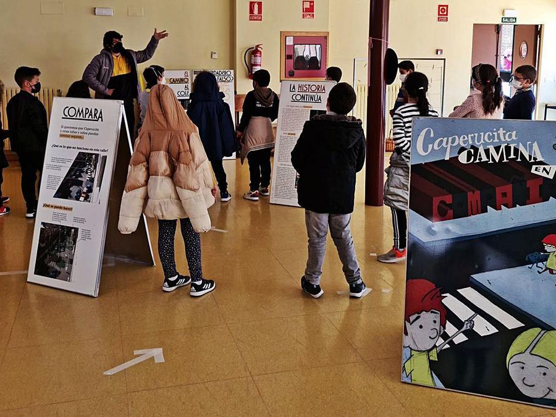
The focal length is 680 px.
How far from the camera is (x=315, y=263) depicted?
4460 millimetres

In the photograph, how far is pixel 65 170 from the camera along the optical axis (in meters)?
4.72

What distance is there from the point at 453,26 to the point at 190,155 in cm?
886

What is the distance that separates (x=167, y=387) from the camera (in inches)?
132

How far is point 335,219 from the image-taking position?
4.33 metres

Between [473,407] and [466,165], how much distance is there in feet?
3.69

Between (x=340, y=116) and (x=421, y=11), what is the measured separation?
826cm

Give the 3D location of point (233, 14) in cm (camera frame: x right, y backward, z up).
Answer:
(-70, -1065, 304)

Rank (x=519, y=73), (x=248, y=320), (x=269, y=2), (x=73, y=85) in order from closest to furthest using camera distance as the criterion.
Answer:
1. (x=248, y=320)
2. (x=519, y=73)
3. (x=73, y=85)
4. (x=269, y=2)

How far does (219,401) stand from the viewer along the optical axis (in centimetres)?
321

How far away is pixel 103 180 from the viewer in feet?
15.0

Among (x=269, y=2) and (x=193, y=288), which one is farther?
(x=269, y=2)

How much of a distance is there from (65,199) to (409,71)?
2980 mm

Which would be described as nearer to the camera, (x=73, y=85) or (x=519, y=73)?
(x=519, y=73)

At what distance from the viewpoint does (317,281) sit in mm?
4530

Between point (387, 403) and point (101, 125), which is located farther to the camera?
point (101, 125)

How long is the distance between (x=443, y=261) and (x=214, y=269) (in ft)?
7.59

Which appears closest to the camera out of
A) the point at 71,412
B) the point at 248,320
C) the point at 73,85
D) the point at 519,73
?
the point at 71,412

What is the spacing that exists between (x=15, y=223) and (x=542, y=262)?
5.15 metres

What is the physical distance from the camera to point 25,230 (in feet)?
20.9

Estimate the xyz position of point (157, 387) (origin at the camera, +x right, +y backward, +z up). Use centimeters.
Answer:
(-59, -335, -88)

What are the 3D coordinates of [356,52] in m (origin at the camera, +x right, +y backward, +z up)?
(1.30, -11.27, 2.59)

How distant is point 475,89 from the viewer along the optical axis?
5.18 metres
